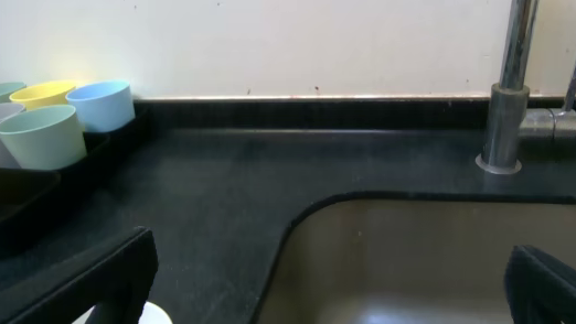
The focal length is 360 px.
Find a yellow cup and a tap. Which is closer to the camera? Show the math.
Yellow cup: at (43, 94), depth ≈ 51.0 cm
Tap: at (514, 123), depth ≈ 36.6 cm
Comparison: 36.6 < 51.0
Answer: tap
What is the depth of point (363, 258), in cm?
35.5
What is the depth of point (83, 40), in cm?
51.3
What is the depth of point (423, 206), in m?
0.368
